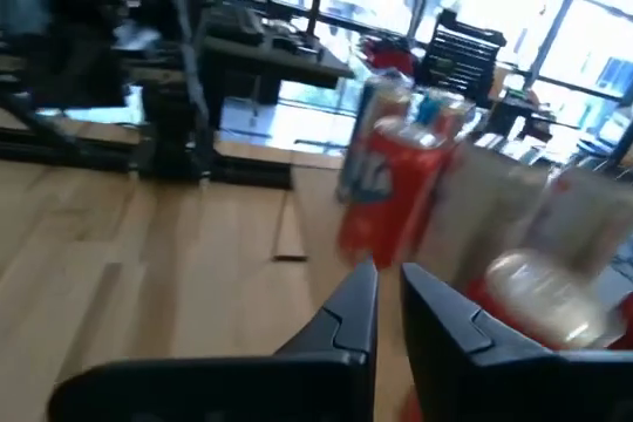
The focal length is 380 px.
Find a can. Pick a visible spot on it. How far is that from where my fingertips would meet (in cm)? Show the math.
Where the fingertips would meet: pixel (398, 276), depth ≈ 10.9 cm
Can: pixel (399, 164), depth ≈ 28.9 cm
Forward = object depth - fingertip depth = 28.9 - 10.9 = 18.0 cm
Right of the fingertips ≈ 1.8 cm
Down from the fingertips ≈ -5.4 cm
Total distance = sqrt(forward^2 + right^2 + down^2) = sqrt(18.0^2 + 1.8^2 + (-5.4)^2) = 18.9 cm
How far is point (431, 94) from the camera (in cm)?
40.5
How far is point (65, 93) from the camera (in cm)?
30.5
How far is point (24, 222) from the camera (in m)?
0.472
